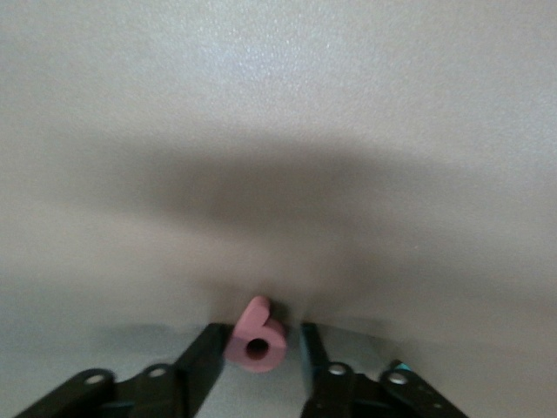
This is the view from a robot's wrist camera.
Judging from the image, how far is point <23, 372> from point <544, 20>, in millimeters? Roughly is fine. Leave out the unit. 259
Of point <448, 309> and point <100, 85>, which one is farther from the camera? point <448, 309>
camera to point <23, 372> distance pls
(in millimeters) Roughly is fine. Leave out the unit. 156
